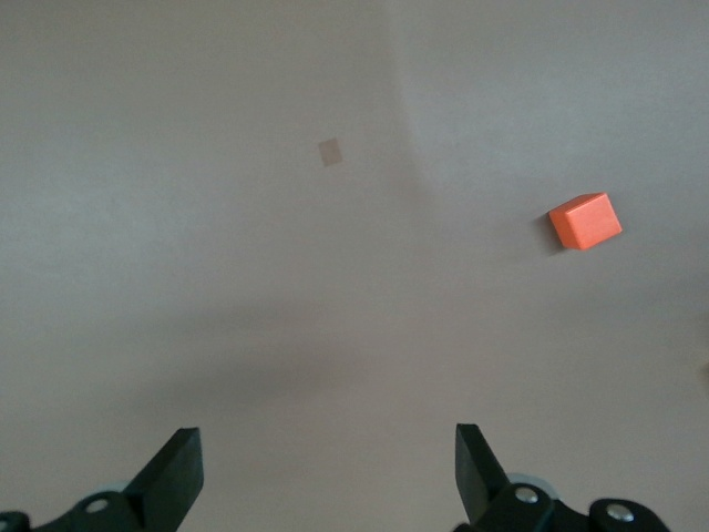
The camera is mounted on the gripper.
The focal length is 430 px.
Could you tell me the side and height adjustment to line the gripper up with the red block at pixel (584, 222), in centimetres? No need to be exact.
Answer:
right 26 centimeters and up 9 centimeters
Question for the scene: gripper goes 20 centimeters ahead in its facing direction — is the red block at pixel (584, 222) still beyond it? (yes/no)
Answer:
yes
